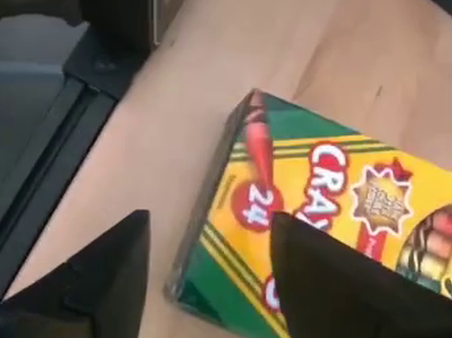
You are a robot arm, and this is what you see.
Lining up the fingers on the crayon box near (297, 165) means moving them 2.7 centimetres to the right and 0.5 centimetres up.
